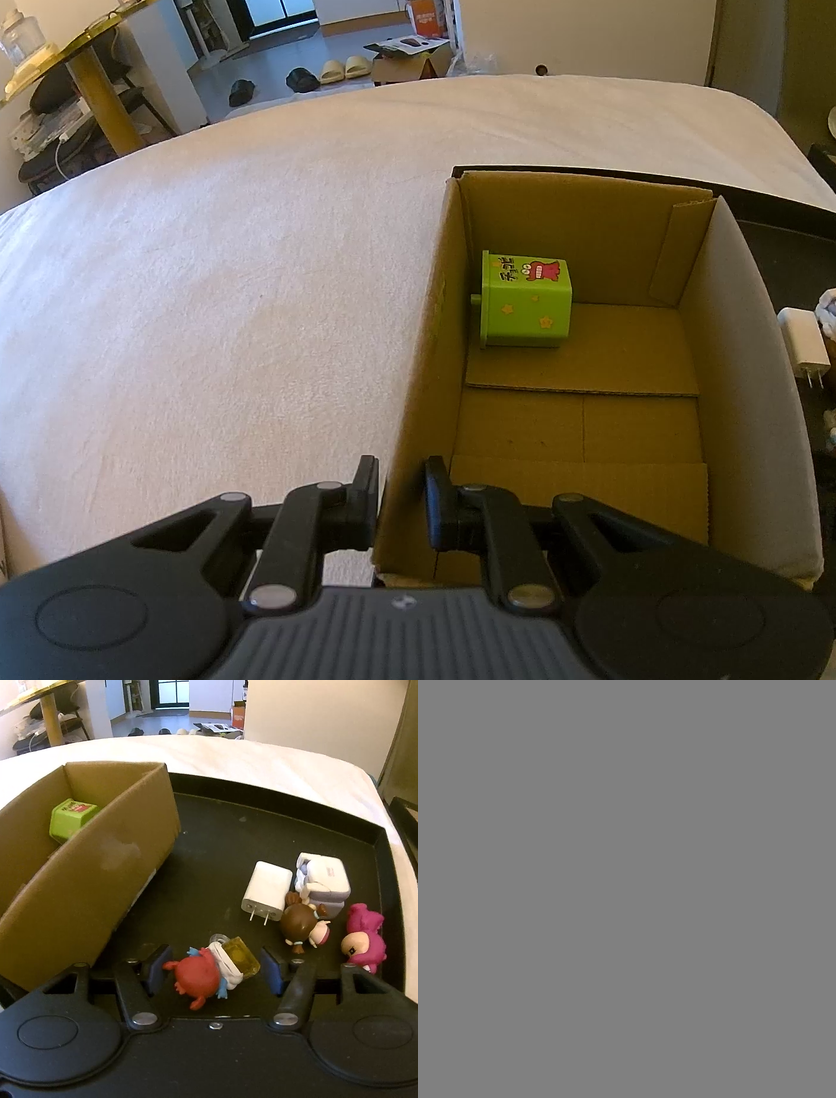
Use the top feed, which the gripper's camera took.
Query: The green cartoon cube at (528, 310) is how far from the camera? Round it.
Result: The green cartoon cube at (528, 310) lies at roughly 0.22 m from the camera.
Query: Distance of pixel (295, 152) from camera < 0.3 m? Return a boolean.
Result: False
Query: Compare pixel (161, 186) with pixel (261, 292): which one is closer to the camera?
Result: Comparing pixel (161, 186) and pixel (261, 292), the smaller distance from the camera belongs to pixel (261, 292).
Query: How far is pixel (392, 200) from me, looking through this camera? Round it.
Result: Relative to the camera, pixel (392, 200) sits at a depth of 0.37 m.
